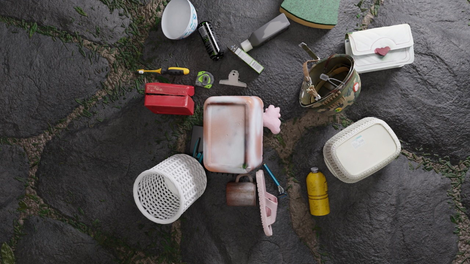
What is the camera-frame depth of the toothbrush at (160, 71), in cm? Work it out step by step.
Edges: (136, 71), (189, 71)
True span across the view: about 19.3 cm
Span in the image = 189 - 136 = 53 px
Focal length: about 340 px
Depth = focal length * true span / span in the image = 340 * 19.3 / 53 = 123.8 cm
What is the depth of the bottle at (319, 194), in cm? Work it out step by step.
Edges: (315, 167), (321, 215)
True span across the view: about 17.7 cm
Span in the image = sqrt((321 - 315)^2 + (215 - 167)^2) = 48 px
Depth = focal length * true span / span in the image = 340 * 17.7 / 48 = 125.4 cm
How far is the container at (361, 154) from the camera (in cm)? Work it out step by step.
Edges: (328, 169), (392, 130)
True span across the view: about 25.5 cm
Span in the image = sqrt((392 - 328)^2 + (169 - 130)^2) = 75 px
Depth = focal length * true span / span in the image = 340 * 25.5 / 75 = 115.6 cm
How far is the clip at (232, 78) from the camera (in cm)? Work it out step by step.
Edges: (219, 81), (246, 85)
True span across the view: about 10.1 cm
Span in the image = sqrt((246 - 219)^2 + (85 - 81)^2) = 27 px
Depth = focal length * true span / span in the image = 340 * 10.1 / 27 = 127.2 cm
